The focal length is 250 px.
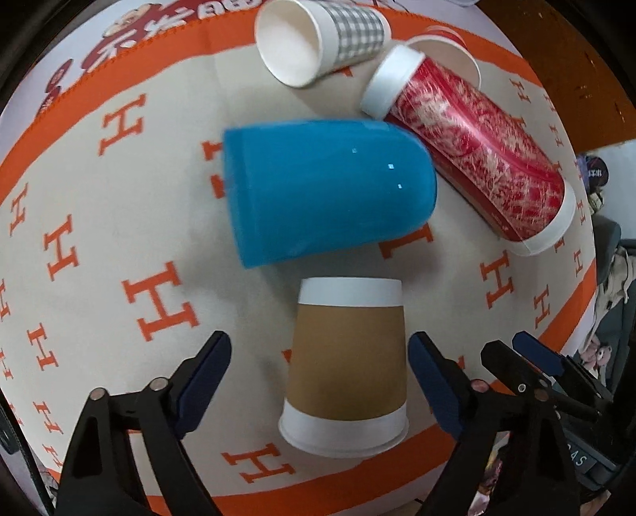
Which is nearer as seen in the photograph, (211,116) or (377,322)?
(377,322)

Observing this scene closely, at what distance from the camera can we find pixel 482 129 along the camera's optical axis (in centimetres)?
11.1

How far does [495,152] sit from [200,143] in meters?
0.21

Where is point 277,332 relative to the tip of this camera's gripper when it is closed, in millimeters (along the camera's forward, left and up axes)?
(34, 27, -9)

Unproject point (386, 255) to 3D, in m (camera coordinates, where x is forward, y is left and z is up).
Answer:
(0.177, -0.052, 0.011)

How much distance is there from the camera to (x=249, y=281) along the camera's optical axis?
16.0 centimetres

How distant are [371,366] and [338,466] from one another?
6.43 inches

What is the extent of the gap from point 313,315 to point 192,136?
15.6 centimetres

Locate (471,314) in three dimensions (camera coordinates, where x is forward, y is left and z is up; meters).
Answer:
(0.195, -0.146, -0.042)

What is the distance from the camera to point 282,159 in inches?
3.78

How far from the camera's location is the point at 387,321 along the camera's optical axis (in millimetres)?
112

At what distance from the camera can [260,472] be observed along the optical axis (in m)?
0.17

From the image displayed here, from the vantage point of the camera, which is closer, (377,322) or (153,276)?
(377,322)

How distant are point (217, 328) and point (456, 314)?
0.20 meters

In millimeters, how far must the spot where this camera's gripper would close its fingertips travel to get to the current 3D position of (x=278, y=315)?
42

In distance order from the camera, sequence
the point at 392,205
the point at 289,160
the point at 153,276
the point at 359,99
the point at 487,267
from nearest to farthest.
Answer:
the point at 289,160 → the point at 392,205 → the point at 153,276 → the point at 359,99 → the point at 487,267

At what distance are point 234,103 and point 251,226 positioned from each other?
0.419 feet

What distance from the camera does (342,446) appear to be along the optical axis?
95mm

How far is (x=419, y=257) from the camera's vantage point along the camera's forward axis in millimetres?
182

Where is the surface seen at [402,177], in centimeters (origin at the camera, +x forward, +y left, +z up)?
(11.5, -4.4, 4.8)

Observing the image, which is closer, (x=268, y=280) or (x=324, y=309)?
(x=324, y=309)

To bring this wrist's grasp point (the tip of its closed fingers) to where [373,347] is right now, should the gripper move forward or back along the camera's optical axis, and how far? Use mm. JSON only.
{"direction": "back", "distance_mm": 24}

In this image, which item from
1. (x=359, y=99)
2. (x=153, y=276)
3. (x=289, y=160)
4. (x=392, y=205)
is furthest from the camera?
(x=359, y=99)

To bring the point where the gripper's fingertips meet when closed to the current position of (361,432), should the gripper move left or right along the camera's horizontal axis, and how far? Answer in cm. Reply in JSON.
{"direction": "right", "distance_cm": 2.2}

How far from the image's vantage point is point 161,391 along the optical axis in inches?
2.61

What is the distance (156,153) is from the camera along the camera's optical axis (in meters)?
0.14

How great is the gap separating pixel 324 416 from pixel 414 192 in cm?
12.4
